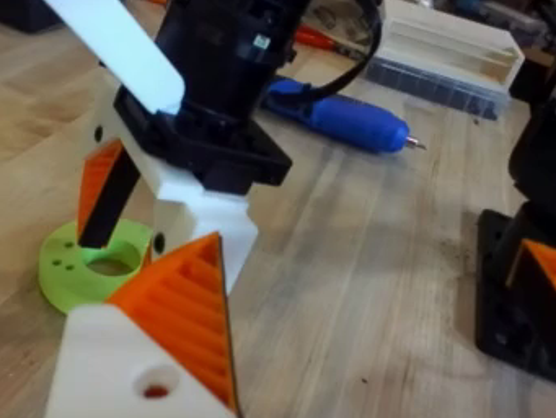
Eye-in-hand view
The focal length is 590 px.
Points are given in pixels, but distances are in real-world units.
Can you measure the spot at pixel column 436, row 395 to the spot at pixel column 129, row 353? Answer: Somewhere around 30.8 cm.
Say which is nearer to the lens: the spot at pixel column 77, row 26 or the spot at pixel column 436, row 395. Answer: The spot at pixel column 77, row 26 is closer.
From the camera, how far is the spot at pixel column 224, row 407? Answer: The camera is 10.4 cm from the spot at pixel column 224, row 407.
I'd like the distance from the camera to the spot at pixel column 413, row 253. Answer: The depth is 50.6 cm.
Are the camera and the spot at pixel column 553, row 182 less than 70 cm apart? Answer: yes
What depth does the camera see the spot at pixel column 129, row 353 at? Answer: I'd estimate 11.5 cm.
